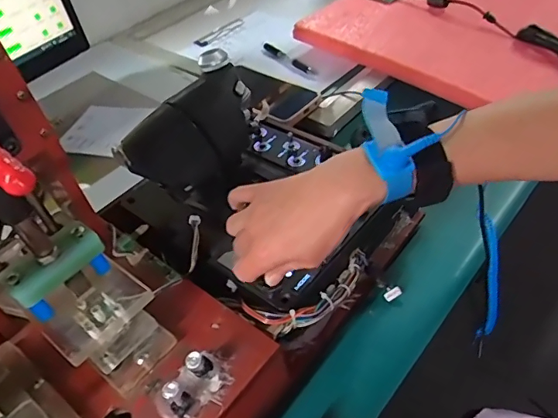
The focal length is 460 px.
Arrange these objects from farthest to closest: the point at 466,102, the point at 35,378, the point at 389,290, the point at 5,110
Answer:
1. the point at 466,102
2. the point at 389,290
3. the point at 35,378
4. the point at 5,110

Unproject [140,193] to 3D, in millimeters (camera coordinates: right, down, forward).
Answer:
(-142, -16, 478)

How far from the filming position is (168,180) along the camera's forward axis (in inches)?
16.52

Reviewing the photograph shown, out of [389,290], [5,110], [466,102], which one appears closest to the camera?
[5,110]

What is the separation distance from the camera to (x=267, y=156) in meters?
0.495

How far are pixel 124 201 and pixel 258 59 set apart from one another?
0.413 meters

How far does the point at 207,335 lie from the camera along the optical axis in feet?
1.130

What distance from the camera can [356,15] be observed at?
29.66 inches

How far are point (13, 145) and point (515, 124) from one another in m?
0.317

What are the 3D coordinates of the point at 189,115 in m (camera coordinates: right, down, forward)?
(-0.082, -0.087, 0.429)

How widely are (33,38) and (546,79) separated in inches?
27.89

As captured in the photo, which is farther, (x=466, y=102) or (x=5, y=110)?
(x=466, y=102)

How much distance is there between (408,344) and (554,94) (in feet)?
0.774

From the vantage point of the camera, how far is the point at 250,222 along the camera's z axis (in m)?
0.338

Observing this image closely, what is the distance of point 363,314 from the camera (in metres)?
0.426

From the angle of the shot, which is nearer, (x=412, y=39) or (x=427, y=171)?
(x=427, y=171)

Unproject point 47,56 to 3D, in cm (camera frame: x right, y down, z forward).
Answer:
(-33.2, -22.1, 67.7)

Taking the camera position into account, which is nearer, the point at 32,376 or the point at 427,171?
the point at 427,171

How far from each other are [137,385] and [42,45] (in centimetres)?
53.6

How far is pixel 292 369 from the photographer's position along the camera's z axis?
15.34 inches

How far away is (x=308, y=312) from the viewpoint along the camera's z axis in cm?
35.8

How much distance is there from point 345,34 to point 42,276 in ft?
1.904

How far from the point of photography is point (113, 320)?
32.8 centimetres
